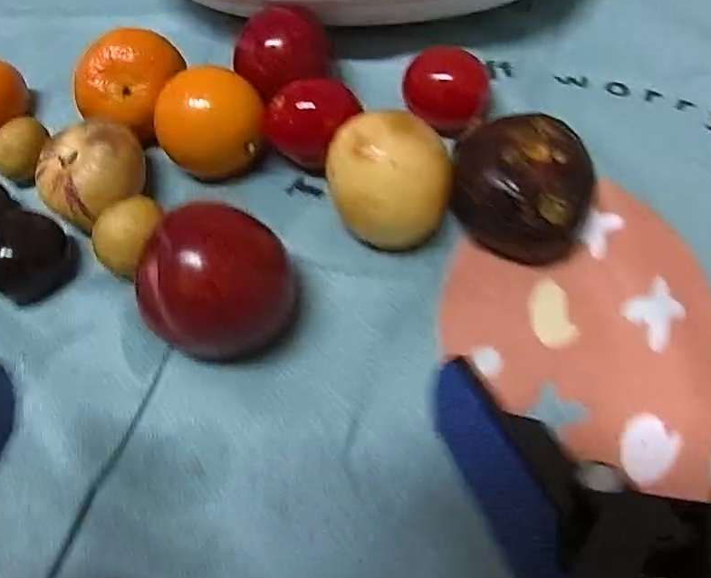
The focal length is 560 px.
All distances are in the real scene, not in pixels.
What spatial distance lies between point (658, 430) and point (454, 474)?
0.054 metres

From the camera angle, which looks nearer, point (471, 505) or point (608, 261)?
point (471, 505)

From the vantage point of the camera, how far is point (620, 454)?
0.124 m

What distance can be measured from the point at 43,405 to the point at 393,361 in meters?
0.102

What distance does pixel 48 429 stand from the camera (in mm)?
139

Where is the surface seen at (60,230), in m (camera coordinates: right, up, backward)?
(-0.097, 0.018, -0.166)

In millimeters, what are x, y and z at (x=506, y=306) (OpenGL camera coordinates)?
(42, -6, -149)

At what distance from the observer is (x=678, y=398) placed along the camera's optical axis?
12.7cm

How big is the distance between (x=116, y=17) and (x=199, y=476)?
24.5 cm

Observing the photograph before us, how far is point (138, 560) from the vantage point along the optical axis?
120 mm

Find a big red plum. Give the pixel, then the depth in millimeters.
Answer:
(216,280), 127 millimeters

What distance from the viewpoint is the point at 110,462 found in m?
0.134

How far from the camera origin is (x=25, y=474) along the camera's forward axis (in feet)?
0.433

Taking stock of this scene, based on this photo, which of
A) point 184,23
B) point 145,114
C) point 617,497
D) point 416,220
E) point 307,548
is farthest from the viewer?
point 184,23

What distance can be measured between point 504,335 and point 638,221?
0.058m

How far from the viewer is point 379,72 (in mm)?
204

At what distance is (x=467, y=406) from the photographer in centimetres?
10.1

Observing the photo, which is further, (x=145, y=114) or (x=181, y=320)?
(x=145, y=114)
